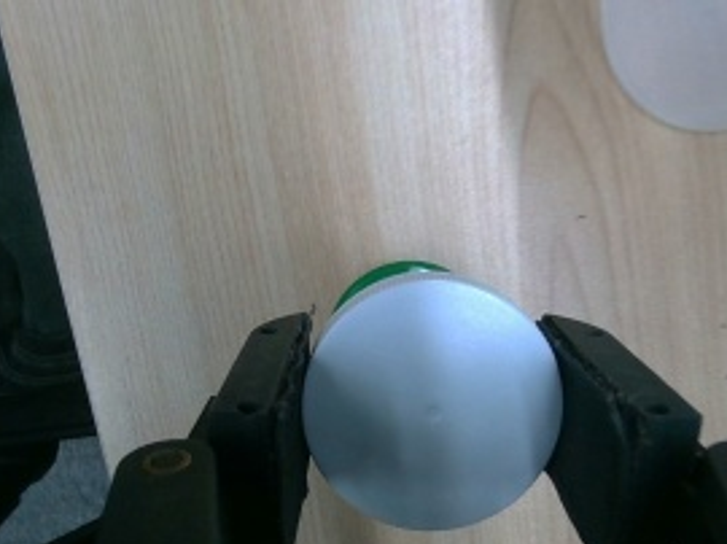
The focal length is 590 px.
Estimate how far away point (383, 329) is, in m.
0.085
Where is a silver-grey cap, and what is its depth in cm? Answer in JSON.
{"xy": [426, 413], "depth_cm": 8.6}
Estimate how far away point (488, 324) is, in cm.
8.6
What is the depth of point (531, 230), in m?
0.153
